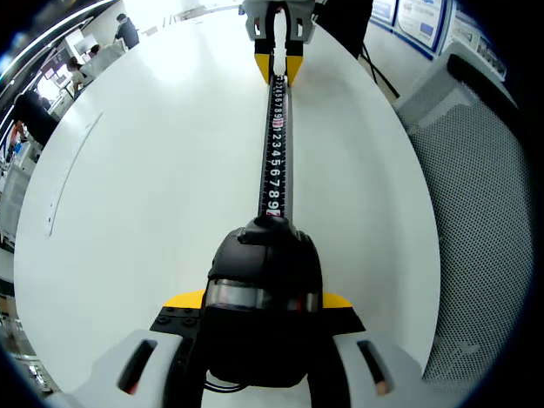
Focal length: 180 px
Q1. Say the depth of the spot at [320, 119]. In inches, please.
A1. 7.6in

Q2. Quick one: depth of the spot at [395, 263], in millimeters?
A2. 132mm

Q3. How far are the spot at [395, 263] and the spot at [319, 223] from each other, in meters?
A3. 0.083m

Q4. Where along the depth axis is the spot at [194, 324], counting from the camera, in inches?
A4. 2.5in

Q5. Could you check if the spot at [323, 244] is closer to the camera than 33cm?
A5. Yes

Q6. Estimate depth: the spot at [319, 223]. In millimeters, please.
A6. 147mm

